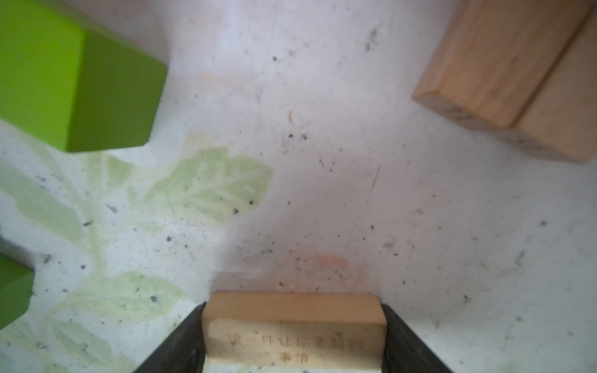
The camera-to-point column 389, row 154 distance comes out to 3 in.
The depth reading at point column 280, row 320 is 3 in.
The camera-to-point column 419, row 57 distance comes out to 3 in.
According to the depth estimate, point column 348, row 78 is 3 in from the camera.
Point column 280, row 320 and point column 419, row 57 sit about 4 in from each other.
